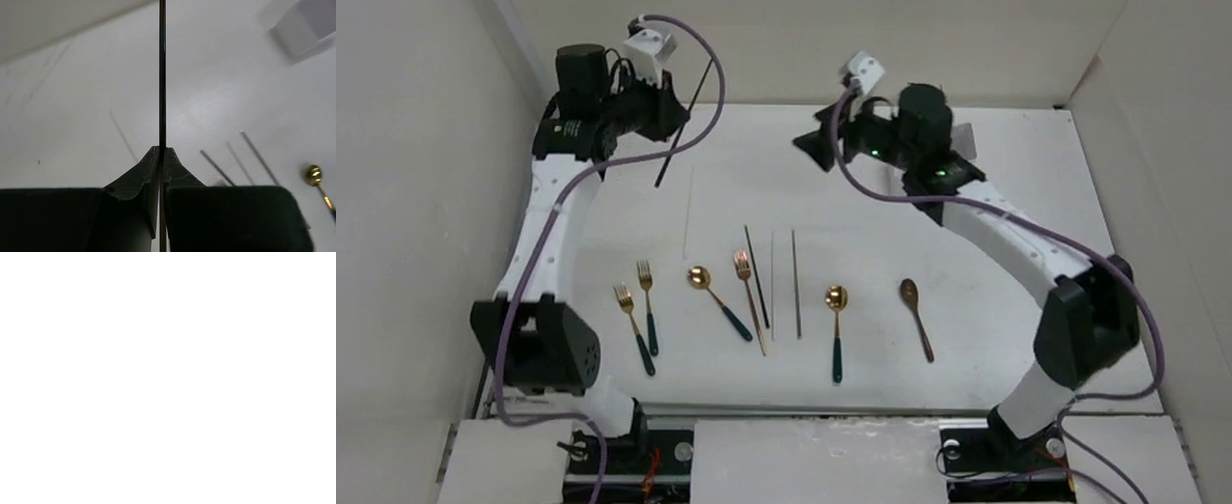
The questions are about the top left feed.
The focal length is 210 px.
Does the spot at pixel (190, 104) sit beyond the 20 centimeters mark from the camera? Yes.
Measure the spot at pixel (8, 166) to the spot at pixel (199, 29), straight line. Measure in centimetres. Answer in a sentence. The segment joining the spot at pixel (8, 166) and the spot at pixel (199, 29) has a length of 45.5 centimeters.
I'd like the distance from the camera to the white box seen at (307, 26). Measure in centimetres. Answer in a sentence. The white box seen at (307, 26) sits 41.6 centimeters from the camera.
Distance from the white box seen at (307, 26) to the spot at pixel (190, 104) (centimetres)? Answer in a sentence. The Euclidean distance from the spot at pixel (190, 104) to the white box seen at (307, 26) measures 28.9 centimeters.
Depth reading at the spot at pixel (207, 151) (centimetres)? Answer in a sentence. The spot at pixel (207, 151) has a depth from the camera of 40.3 centimeters.
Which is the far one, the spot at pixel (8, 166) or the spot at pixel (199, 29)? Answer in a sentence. Measured from the camera, the farther of the spot at pixel (8, 166) and the spot at pixel (199, 29) is the spot at pixel (199, 29).
